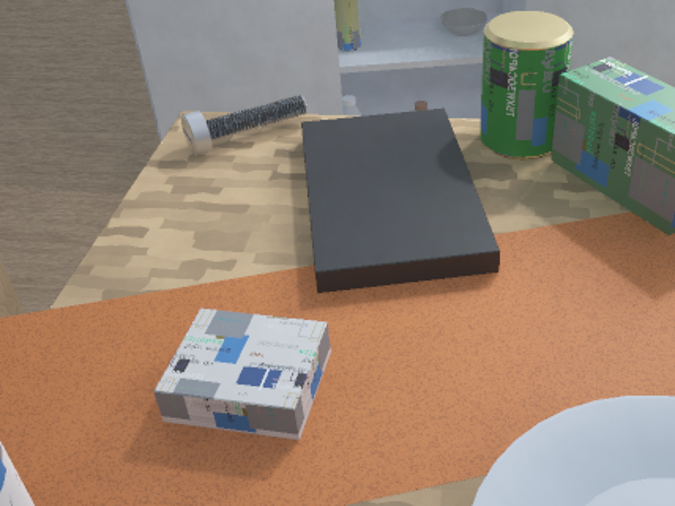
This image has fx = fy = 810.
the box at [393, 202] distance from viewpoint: 63 centimetres
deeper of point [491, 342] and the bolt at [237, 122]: The bolt at [237, 122]
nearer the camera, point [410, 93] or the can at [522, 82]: The can at [522, 82]
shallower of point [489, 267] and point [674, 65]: Point [489, 267]
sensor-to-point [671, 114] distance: 59 centimetres
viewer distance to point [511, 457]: 44 centimetres
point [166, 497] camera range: 46 centimetres
